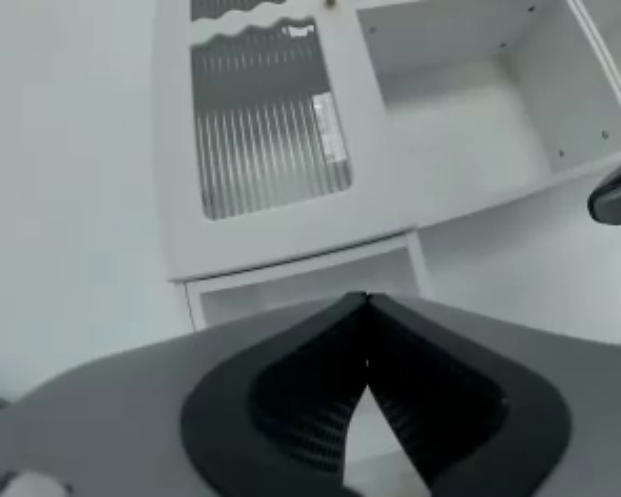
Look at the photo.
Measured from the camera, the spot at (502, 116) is 558 millimeters away.
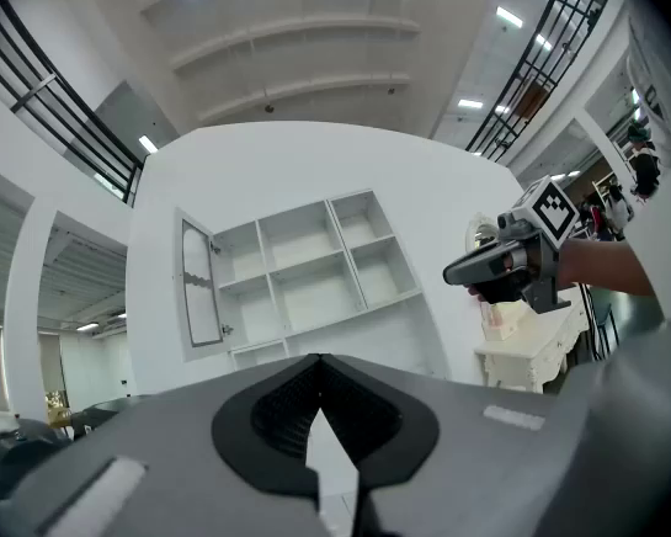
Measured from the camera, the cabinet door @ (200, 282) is 685 millimeters away.
